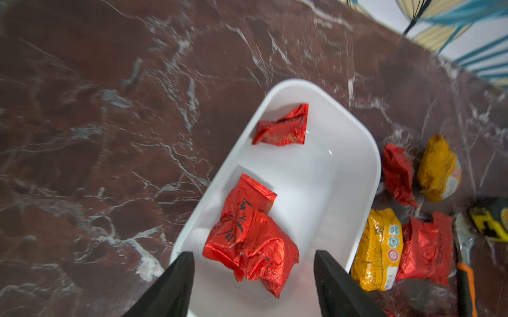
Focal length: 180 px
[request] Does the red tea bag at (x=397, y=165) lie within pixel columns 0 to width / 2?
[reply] No.
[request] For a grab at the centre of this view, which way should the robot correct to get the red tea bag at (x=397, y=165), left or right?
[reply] Right.
